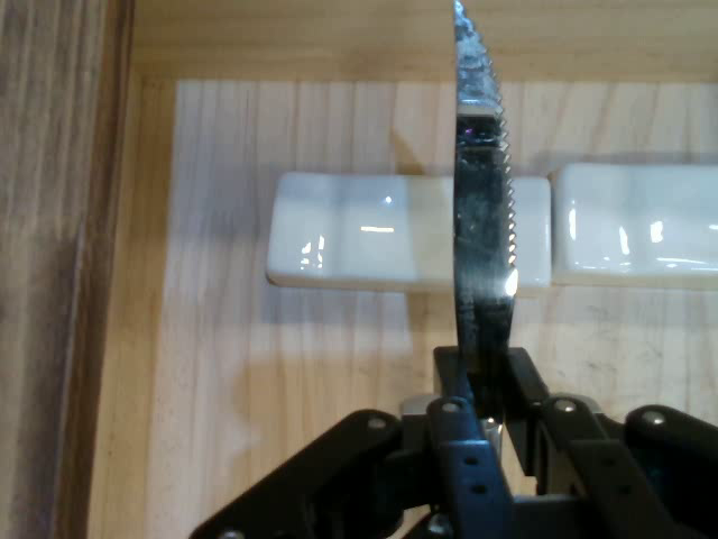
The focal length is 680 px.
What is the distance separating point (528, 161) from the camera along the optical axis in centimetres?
26.8

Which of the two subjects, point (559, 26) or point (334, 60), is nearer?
point (559, 26)

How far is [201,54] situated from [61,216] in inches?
4.62

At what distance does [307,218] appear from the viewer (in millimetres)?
254

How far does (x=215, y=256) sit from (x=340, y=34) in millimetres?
100

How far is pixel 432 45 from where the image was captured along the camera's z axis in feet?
0.81

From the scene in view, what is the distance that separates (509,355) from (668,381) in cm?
11.2

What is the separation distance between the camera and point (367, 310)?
0.27m

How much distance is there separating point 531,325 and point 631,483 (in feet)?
0.52

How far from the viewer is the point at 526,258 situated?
9.60 inches

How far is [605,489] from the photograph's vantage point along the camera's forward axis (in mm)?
102

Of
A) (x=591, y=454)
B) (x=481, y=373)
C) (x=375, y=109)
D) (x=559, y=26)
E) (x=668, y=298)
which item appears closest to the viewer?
(x=591, y=454)

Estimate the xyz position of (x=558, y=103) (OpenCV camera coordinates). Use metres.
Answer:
(0.078, -0.065, 0.269)

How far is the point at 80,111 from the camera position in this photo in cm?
17.1

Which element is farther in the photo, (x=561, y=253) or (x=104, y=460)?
(x=104, y=460)

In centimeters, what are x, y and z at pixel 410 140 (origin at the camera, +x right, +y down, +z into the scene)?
(2.0, -5.2, 27.4)

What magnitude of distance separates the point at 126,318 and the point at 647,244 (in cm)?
20.1

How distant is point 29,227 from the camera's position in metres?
0.17

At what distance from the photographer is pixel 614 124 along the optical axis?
0.873 ft

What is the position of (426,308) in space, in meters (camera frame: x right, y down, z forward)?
(0.026, 0.015, 0.265)

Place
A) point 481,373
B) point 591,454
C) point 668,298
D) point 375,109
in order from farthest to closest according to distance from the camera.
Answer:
point 375,109 → point 668,298 → point 481,373 → point 591,454

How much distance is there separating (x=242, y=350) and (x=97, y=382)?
3.89 inches

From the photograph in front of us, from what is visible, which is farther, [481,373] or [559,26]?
[559,26]
